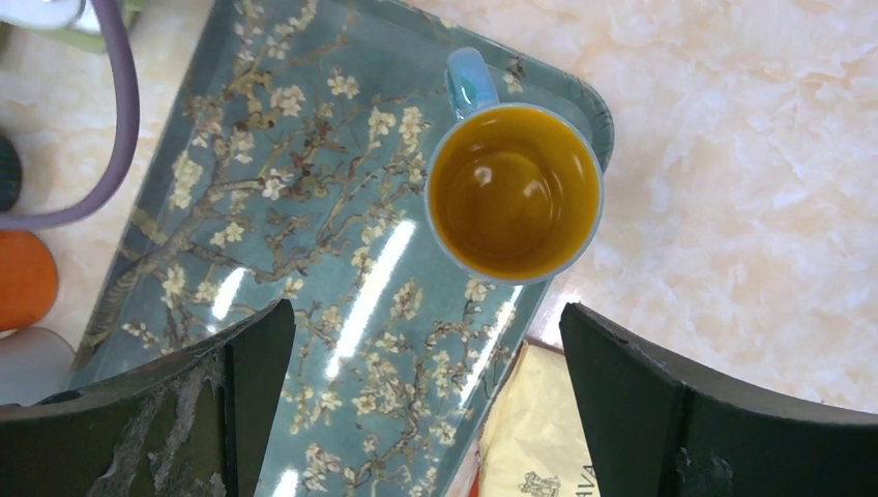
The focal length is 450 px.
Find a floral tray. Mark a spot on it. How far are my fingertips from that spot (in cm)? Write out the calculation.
Where the fingertips would meet: pixel (427, 313), depth ~ 14.9 cm
Floral tray: pixel (279, 214), depth ~ 34.1 cm
Ahead = object depth - fingertip depth = 34.1 - 14.9 = 19.2 cm
Right of the fingertips ~ -11.8 cm
Down from the fingertips ~ -4.8 cm
Distance = sqrt(ahead**2 + right**2 + down**2) = sqrt(19.2**2 + (-11.8)**2 + (-4.8)**2) = 23.0 cm
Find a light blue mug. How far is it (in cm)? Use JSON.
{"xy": [514, 192], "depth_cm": 31.6}
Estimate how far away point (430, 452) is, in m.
0.340
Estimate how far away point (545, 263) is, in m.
0.231
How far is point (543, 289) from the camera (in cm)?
31.0
